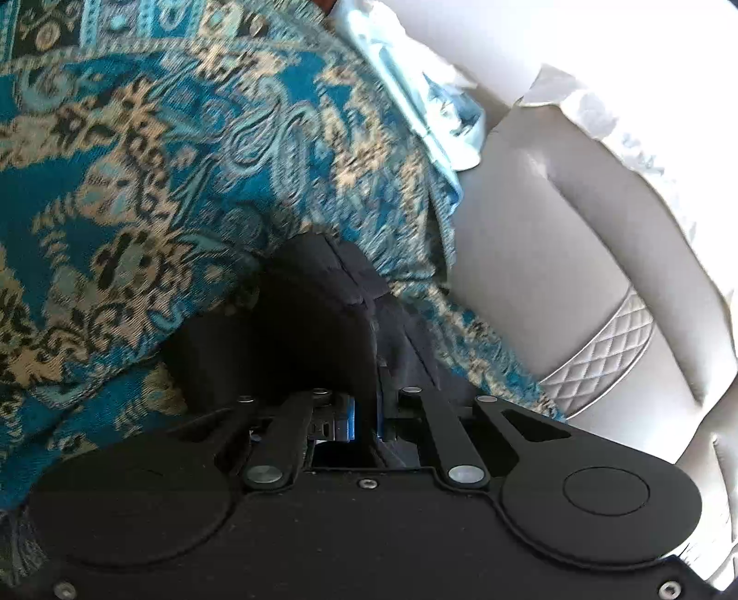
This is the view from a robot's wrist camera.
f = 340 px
Which one is closer up, pixel [452, 15] or the sofa at [577, 277]?
A) pixel [452, 15] B) the sofa at [577, 277]

B

Need depth of pixel [592, 331] from the camera.
A) 2248 millimetres B) 1266 millimetres C) 402 millimetres D) 713 millimetres

C

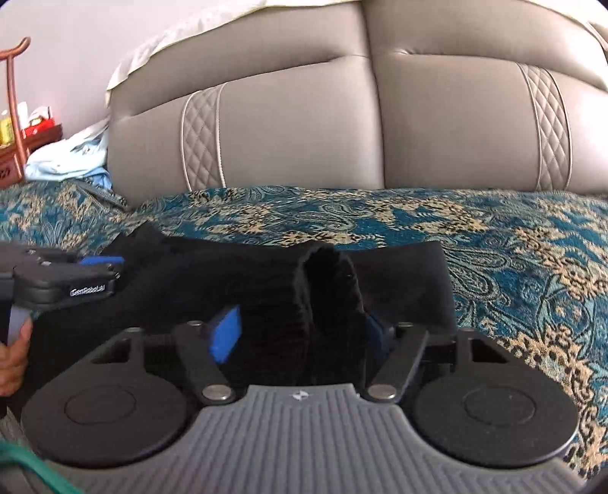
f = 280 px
Which one is closer up, the bedspread at [532, 258] or the sofa backrest at [304, 125]?
A) the bedspread B) the sofa backrest

A

Need depth of pixel [64, 205] from the camera.
A) 220 millimetres B) 971 millimetres C) 2042 millimetres D) 462 millimetres

D

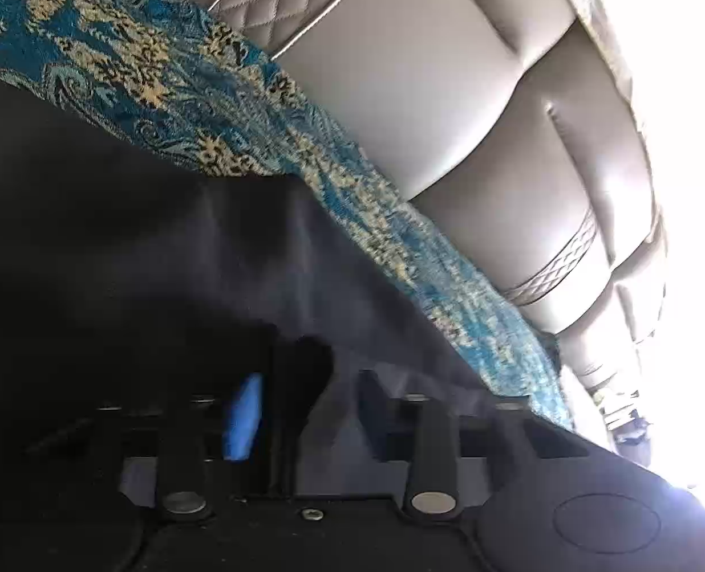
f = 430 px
Which one is closer up, pixel [367, 206] or the pants at [57, 260]?
A) the pants at [57, 260] B) pixel [367, 206]

A

Need depth of pixel [621, 69] from the camera.
A) 1048 millimetres B) 512 millimetres

B

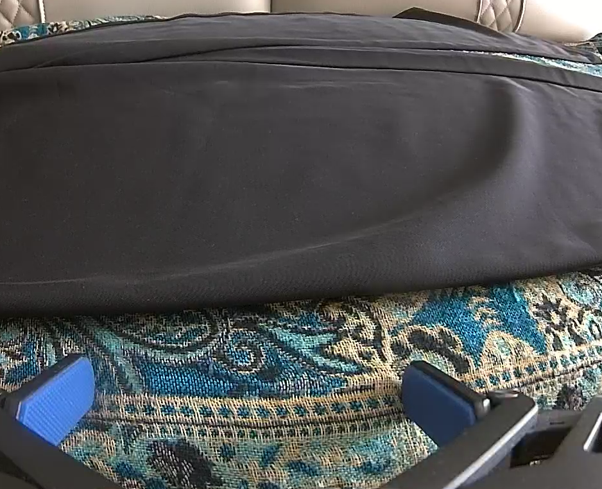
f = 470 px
Which one is closer up, pixel [577, 144] or pixel [170, 439]?
A) pixel [577, 144] B) pixel [170, 439]

B

Need depth of pixel [577, 403] from the camera.
A) 19 millimetres B) 69 millimetres C) 36 millimetres D) 130 millimetres

D

